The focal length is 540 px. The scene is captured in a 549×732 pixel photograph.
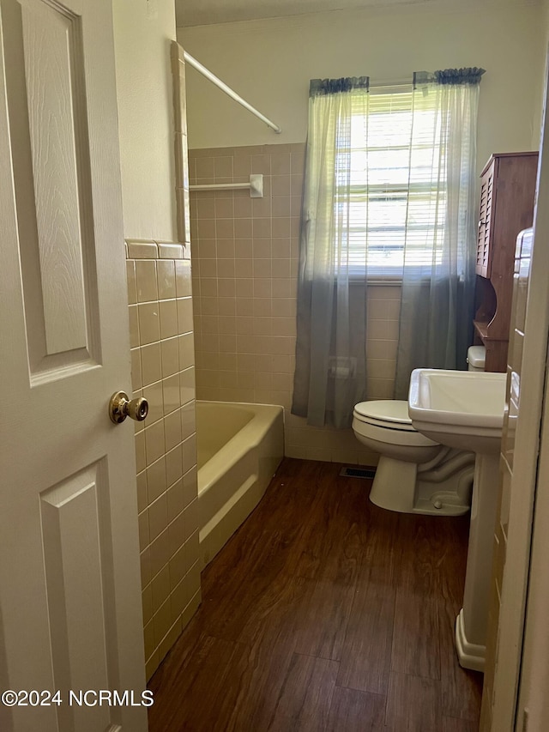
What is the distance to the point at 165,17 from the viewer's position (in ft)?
5.00

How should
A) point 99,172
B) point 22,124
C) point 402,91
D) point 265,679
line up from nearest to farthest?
point 22,124 → point 99,172 → point 265,679 → point 402,91

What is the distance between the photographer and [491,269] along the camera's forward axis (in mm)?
2266

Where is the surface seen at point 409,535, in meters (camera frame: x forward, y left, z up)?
(2.41, -0.60, -0.76)

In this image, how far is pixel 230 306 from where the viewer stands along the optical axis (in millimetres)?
3191

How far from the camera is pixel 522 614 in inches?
30.4

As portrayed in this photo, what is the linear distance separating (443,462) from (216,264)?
5.45 ft

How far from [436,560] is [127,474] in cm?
156

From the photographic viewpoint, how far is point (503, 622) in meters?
0.85

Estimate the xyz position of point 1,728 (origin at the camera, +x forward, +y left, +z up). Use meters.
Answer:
(0.82, 0.41, -0.55)

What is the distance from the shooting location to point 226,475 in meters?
2.31

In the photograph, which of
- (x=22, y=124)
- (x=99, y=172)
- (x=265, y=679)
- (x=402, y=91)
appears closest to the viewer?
(x=22, y=124)

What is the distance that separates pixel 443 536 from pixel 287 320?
4.65ft

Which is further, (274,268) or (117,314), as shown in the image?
(274,268)

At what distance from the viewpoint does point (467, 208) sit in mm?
2688

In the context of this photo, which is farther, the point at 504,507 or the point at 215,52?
the point at 215,52

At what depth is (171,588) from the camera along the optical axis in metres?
1.68

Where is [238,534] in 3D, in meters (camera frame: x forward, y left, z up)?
(2.39, 0.16, -0.74)

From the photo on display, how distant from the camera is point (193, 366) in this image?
5.81ft

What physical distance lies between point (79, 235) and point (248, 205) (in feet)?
7.29

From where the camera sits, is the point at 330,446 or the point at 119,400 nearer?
the point at 119,400

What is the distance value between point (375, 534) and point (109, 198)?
6.31 ft

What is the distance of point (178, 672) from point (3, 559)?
102 cm
